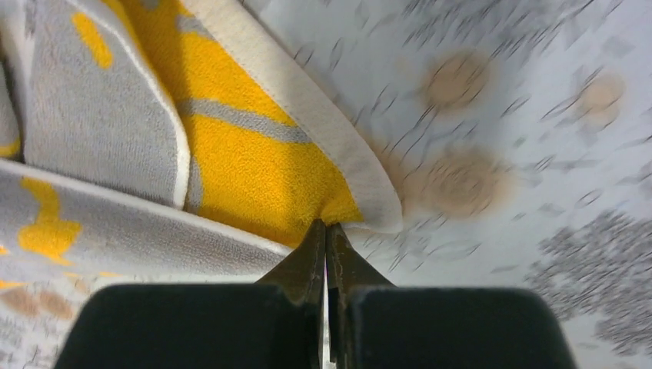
Check whether the distance from the camera to the surface at x=611, y=185 is below 0.2 metres.
Options: No | Yes
Yes
Check whether the distance from the camera to the surface at x=255, y=109 is below 0.3 metres.
Options: Yes | No
Yes
Check whether the distance from the camera to the surface at x=105, y=244 is below 0.3 metres.
Options: No | Yes
Yes
Check whether the distance from the camera to the surface at x=158, y=33 is below 0.06 metres.
Options: No | Yes
No
Check whether the distance from the camera to the surface at x=178, y=69 is below 0.3 metres.
Options: Yes | No
Yes
Check whether the distance from the camera to the surface at x=517, y=70 is below 0.077 metres.
Options: No | Yes
No
What is the distance between the camera and the surface at x=346, y=169?
Options: 0.136 metres | 0.232 metres | 0.398 metres | 0.079 metres
0.136 metres
